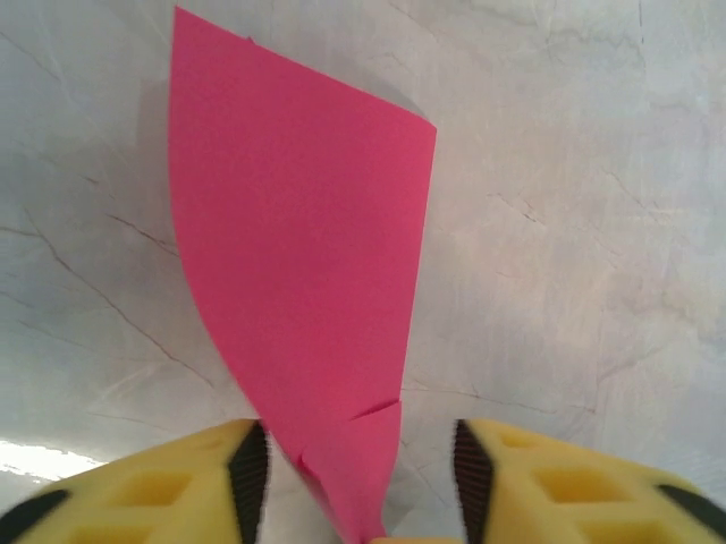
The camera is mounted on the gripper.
Quick one: depth of point column 273, row 286?
Answer:
13.6 centimetres
What depth does the camera see point column 126, row 258 at?
Answer:
11.5 centimetres
Looking at this photo, is point column 57, row 274 or point column 253, row 498 farther from where the picture was taken?
Answer:
point column 57, row 274
